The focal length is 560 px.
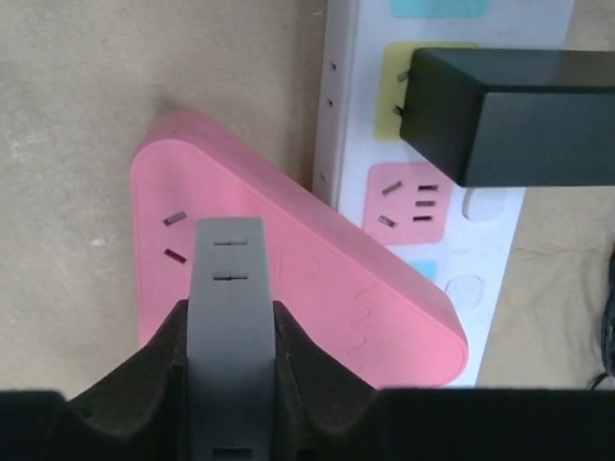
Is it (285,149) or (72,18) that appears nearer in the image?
(72,18)

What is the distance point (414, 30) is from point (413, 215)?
6.8 centimetres

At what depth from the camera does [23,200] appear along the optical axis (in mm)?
206

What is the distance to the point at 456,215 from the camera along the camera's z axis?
0.221 metres

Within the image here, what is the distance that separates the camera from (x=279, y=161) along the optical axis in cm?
22.4

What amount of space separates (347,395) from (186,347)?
1.34 inches

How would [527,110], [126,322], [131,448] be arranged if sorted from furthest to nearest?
[126,322] > [527,110] > [131,448]

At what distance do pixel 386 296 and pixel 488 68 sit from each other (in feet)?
0.243

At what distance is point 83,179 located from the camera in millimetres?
208

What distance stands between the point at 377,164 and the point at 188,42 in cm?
8.1

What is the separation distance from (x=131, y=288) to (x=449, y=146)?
144mm

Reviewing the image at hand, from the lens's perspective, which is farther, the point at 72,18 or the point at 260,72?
the point at 260,72

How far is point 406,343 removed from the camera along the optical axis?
18.8 centimetres

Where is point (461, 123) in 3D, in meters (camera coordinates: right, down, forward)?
(0.042, -0.030, 0.159)

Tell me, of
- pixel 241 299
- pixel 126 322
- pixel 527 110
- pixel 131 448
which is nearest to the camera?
pixel 131 448

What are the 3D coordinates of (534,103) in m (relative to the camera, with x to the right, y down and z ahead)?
(0.059, -0.034, 0.154)

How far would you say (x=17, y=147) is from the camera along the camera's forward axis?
0.196 metres

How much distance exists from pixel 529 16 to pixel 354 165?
0.075 m

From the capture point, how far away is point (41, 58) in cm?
18.5

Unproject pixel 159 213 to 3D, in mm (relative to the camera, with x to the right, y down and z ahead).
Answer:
(-47, -5, 172)

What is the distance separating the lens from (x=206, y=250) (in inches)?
4.92

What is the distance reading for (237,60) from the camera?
0.203 meters

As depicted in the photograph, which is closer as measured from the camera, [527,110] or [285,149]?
[527,110]
